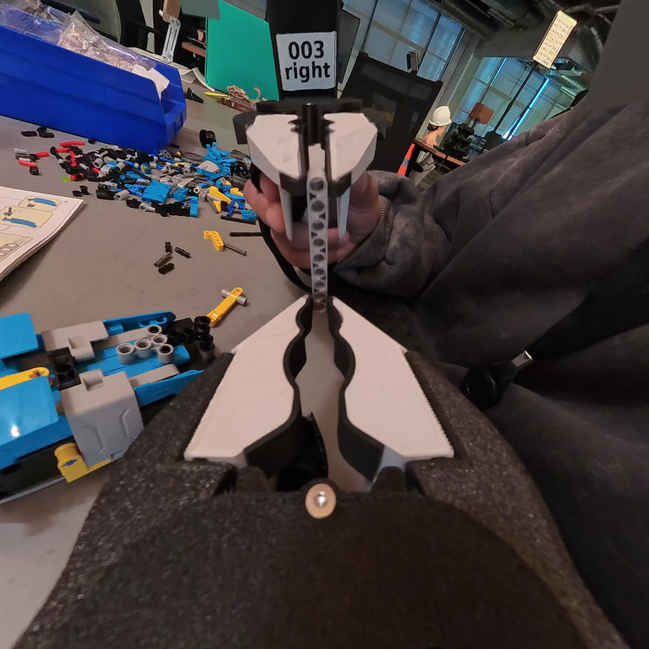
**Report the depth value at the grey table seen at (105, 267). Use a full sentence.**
The grey table seen at (105, 267) lies at roughly 24.3 cm from the camera.

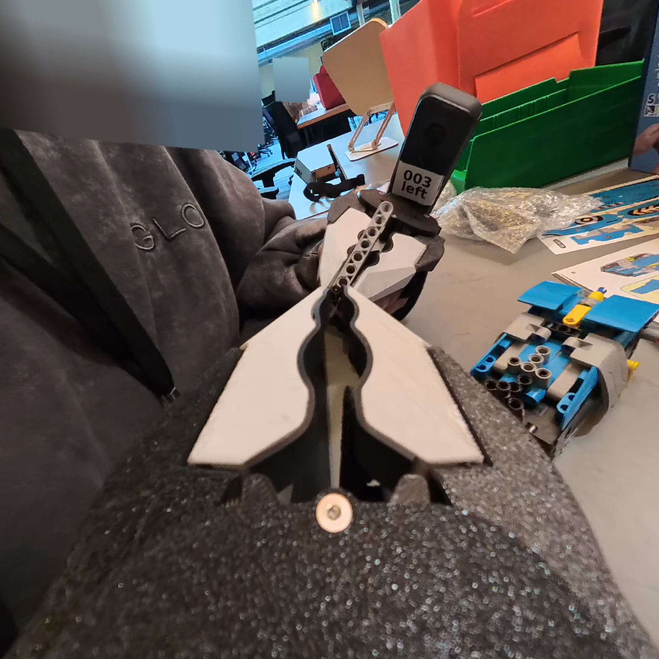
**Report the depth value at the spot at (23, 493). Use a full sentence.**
The spot at (23, 493) lies at roughly 13.2 cm from the camera.

